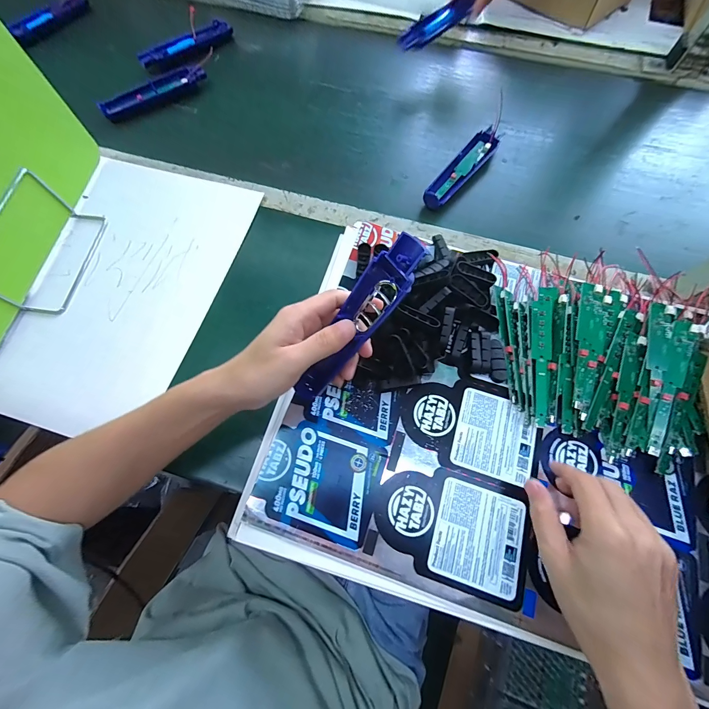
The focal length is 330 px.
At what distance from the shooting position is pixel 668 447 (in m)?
0.319

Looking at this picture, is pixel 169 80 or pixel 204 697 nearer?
pixel 204 697

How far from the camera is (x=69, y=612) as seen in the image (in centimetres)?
27.0

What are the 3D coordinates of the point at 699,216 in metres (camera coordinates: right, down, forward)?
(0.480, -0.191, 0.452)

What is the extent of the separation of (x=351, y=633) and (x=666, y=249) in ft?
2.124

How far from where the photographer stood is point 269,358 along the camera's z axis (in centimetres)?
25.5

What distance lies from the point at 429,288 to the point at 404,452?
17.8 centimetres

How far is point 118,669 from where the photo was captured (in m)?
0.262

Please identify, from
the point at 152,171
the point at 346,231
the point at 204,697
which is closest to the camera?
the point at 204,697

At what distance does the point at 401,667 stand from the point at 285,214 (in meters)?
0.604

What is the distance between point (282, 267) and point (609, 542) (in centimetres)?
40.4

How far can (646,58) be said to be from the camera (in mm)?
562

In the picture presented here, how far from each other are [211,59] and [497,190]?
52.0cm

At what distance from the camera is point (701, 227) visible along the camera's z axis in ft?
1.464

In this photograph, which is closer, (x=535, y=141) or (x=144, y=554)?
(x=535, y=141)

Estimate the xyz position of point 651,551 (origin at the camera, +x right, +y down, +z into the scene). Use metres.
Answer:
(0.201, 0.134, 0.220)

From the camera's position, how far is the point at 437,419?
0.343 meters

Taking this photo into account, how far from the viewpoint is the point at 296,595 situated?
1.360 ft

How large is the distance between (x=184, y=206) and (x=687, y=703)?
2.131 ft

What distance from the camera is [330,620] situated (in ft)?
1.302

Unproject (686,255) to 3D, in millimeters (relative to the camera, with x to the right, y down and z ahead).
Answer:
(447, -134, 438)

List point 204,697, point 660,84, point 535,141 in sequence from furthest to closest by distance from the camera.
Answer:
point 660,84 → point 535,141 → point 204,697

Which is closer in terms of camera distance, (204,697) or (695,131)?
(204,697)
